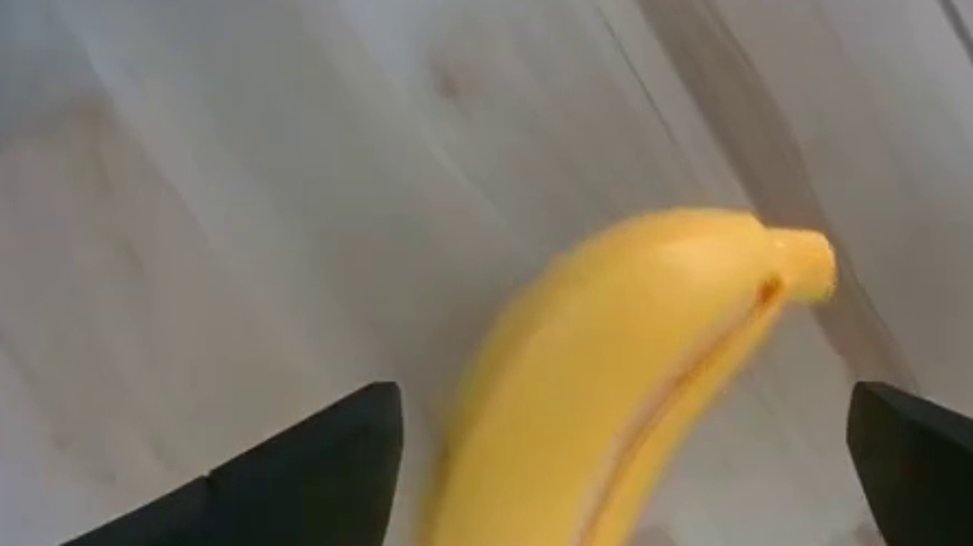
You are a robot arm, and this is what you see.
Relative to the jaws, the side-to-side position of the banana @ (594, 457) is 0.3 inches to the left.
